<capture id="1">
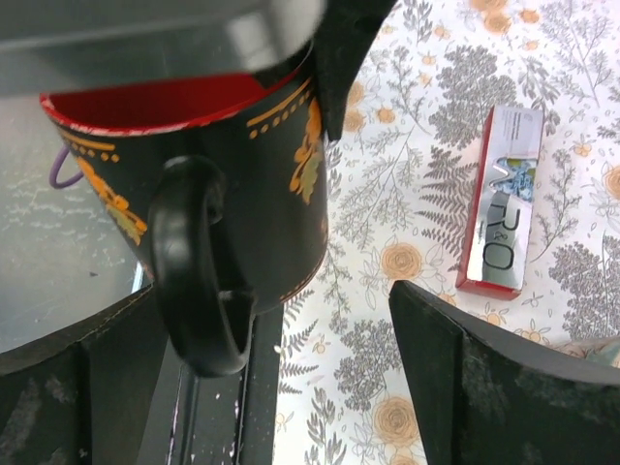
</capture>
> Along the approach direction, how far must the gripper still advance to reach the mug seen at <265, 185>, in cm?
2.9 centimeters
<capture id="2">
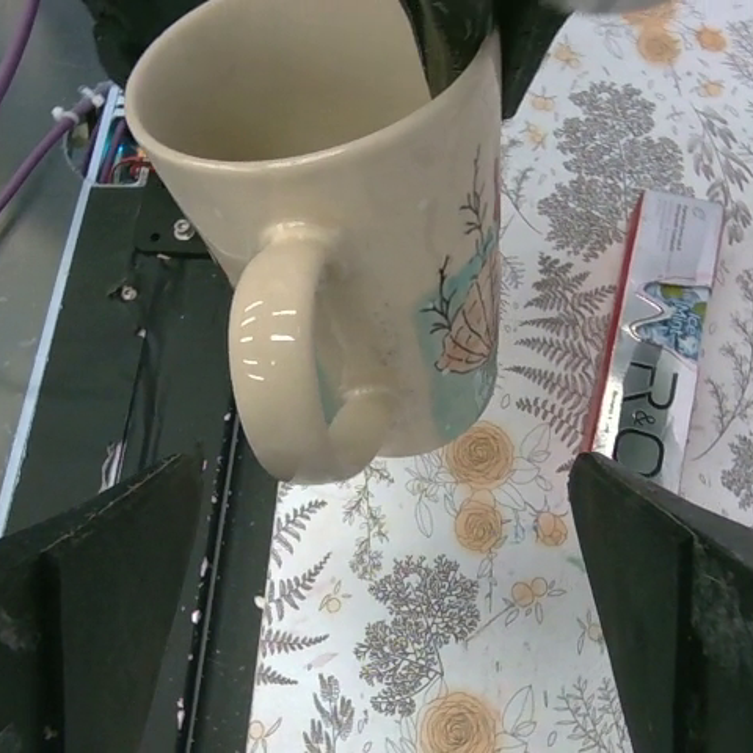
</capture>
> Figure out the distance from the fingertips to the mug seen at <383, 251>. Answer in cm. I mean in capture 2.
5.1 centimeters
